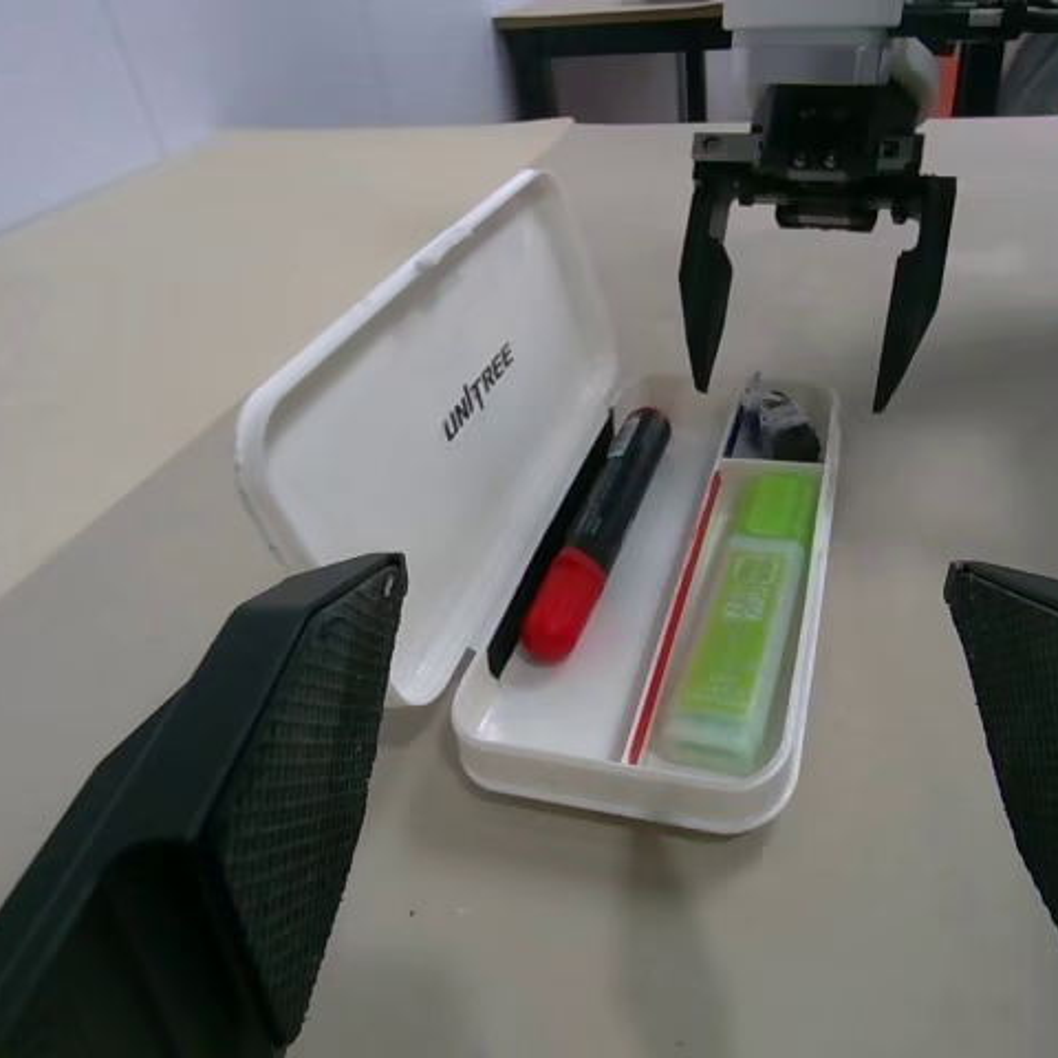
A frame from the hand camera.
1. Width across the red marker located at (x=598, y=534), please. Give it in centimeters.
approximately 1.7 centimeters
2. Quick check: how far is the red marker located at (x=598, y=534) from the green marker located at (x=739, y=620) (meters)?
approximately 0.055 meters
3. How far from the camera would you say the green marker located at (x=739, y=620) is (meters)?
approximately 0.253 meters
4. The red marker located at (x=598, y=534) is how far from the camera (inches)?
approximately 11.0 inches
